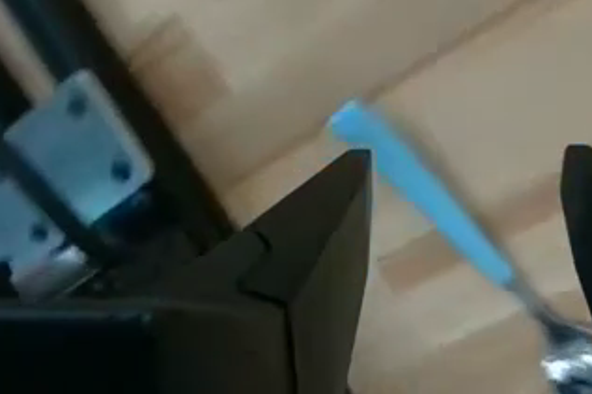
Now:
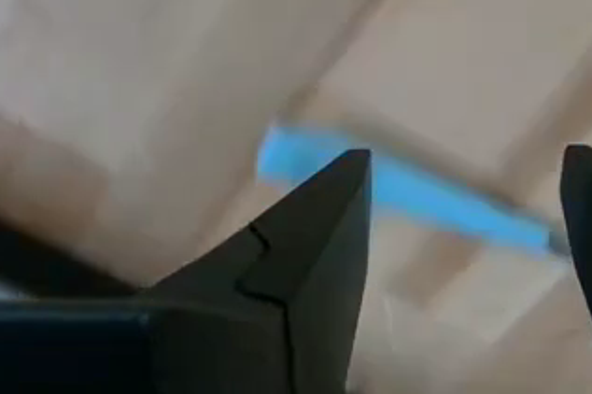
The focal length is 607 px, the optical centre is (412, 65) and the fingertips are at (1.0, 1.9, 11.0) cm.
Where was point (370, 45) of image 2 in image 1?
[440, 73]
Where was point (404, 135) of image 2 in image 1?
[433, 146]
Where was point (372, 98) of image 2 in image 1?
[425, 110]
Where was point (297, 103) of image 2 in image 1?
[375, 93]
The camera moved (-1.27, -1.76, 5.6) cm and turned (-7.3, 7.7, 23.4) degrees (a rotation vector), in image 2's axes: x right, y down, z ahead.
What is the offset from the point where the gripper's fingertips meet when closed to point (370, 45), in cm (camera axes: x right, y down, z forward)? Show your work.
In image 1: (440, 73)
Lens distortion: small
With the camera's turn undone = (440, 73) rotated by (7.3, -7.7, -23.4) degrees = (345, 2)
Parallax in y = 2 − 45 = -43 px
Pixels from centre = 2 − 65 = -63 px
Depth = (focal length × move down − pixels from centre × move ahead) ÷ parallax = (607 × (-1.76) − (-63) × 5.6) ÷ (-43) = (-1068.32 − (-352.8)) ÷ (-43) = -715.52 ÷ (-43) = 16.6 cm
Right of the camera = (x − centre x) × depth ÷ focal length = (370 − 412) × 16.6 ÷ 607 = -1.1 cm
Down from the camera = (y − centre y) × depth ÷ focal length = (45 − 65) × 16.6 ÷ 607 = -0.5 cm
From the fingertips = (right, down, depth) − fingertips = (-1.1, -0.5, 16.6) − (1.0, 1.9, 11.0) = (-2.1, -2.4, 5.6) cm
Between the fingers? no
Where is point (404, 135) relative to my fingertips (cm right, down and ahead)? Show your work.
In image 1: (433, 146)
Lens distortion: small
With the camera's turn undone = (433, 146) rotated by (7.3, -7.7, -23.4) degrees = (368, 72)
Parallax in y = 72 − 135 = -63 px
Pixels from centre = 72 − 65 = 7 px
Depth = (focal length × move down − pixels from centre × move ahead) ÷ parallax = (607 × (-1.76) − 7 × 5.6) ÷ (-63) = (-1068.32 − 39.2) ÷ (-63) = -1107.52 ÷ (-63) = 17.6 cm
Right of the camera = (x − centre x) × depth ÷ focal length = (404 − 412) × 17.6 ÷ 607 = -0.2 cm
Down from the camera = (y − centre y) × depth ÷ focal length = (135 − 65) × 17.6 ÷ 607 = 2.0 cm
From the fingertips = (right, down, depth) − fingertips = (-0.2, 2.0, 17.6) − (1.0, 1.9, 11.0) = (-1.2, 0.1, 6.6) cm
Between the fingers? no
